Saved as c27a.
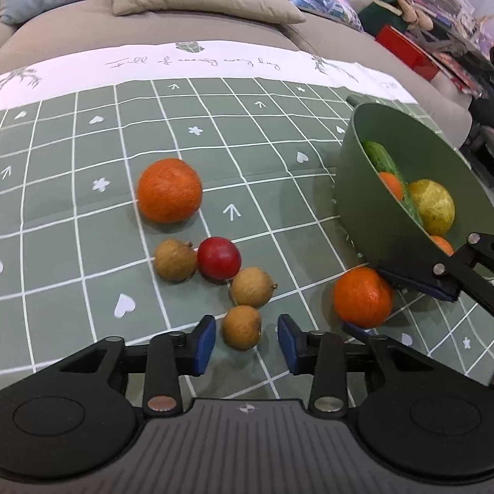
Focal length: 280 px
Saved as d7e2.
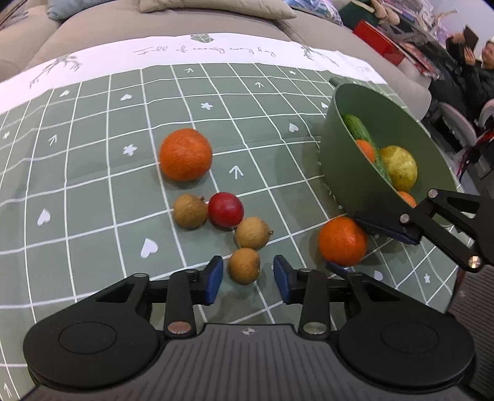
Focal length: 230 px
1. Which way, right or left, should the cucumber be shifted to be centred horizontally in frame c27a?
Left
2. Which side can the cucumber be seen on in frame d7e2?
Right
